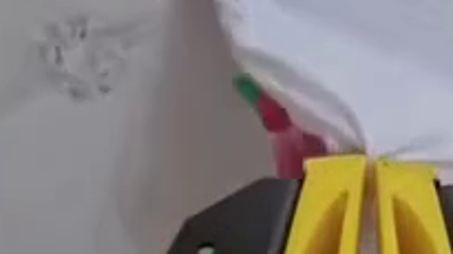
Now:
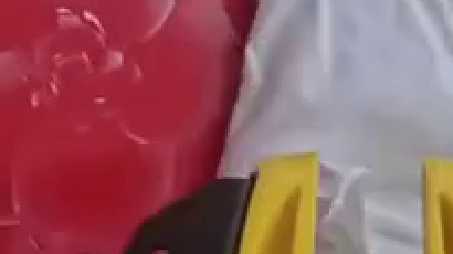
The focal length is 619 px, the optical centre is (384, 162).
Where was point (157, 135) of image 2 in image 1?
out of view
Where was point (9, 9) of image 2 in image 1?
out of view
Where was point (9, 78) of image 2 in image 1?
out of view
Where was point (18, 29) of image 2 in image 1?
out of view
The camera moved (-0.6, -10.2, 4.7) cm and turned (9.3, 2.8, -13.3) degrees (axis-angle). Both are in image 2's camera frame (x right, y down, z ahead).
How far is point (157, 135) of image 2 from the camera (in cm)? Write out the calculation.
Same point in image 1: out of view, so can't triangulate
Depth ≈ 17.0 cm
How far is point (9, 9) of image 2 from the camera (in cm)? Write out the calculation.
Same point in image 1: out of view, so can't triangulate
Depth ≈ 13.8 cm
